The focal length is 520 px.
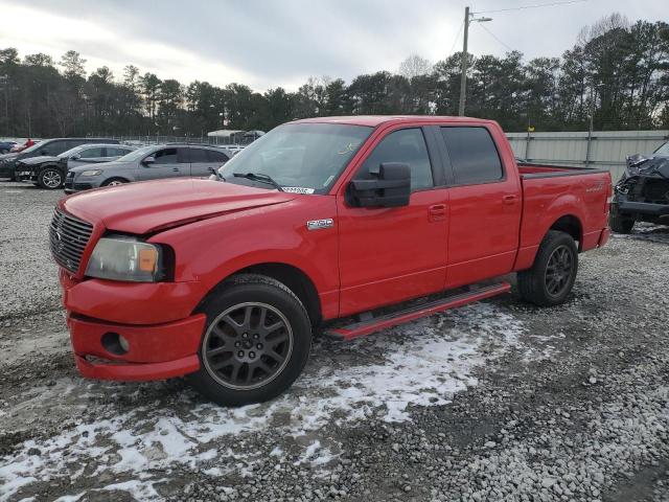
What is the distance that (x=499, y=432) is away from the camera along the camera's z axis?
313 cm

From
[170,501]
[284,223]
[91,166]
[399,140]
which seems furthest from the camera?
[91,166]

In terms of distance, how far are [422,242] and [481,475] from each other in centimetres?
187

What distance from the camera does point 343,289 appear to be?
12.1 feet

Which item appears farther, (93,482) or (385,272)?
(385,272)

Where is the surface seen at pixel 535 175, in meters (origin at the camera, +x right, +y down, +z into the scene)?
(1.99, -0.75, 5.16)

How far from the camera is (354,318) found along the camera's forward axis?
470 cm

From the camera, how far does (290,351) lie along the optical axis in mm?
3391

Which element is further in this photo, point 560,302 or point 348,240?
point 560,302

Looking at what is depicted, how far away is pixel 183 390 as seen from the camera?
137 inches

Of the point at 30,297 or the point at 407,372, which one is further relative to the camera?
the point at 30,297

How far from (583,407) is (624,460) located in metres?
0.57

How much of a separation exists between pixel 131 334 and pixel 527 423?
2.43 metres

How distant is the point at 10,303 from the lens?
5.28m

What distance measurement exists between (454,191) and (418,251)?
2.12 ft

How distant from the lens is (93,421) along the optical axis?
3102 mm

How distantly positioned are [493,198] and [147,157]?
35.0 feet

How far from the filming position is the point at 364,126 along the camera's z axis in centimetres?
409

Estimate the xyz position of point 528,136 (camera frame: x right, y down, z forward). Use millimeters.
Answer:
(8596, -5074, 23156)

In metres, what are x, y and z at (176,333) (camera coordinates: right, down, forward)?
(-0.89, 0.46, 2.95)

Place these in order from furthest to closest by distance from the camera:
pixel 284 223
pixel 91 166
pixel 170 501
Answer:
1. pixel 91 166
2. pixel 284 223
3. pixel 170 501

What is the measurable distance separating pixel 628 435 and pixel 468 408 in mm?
931

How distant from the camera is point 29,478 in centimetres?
260
